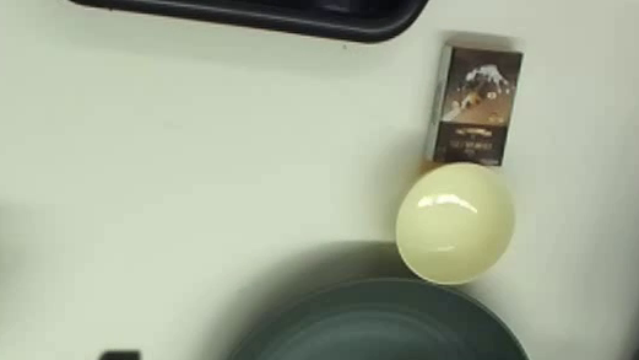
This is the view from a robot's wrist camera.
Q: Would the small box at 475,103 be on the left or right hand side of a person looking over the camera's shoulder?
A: right
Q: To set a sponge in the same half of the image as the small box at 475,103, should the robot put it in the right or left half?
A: right
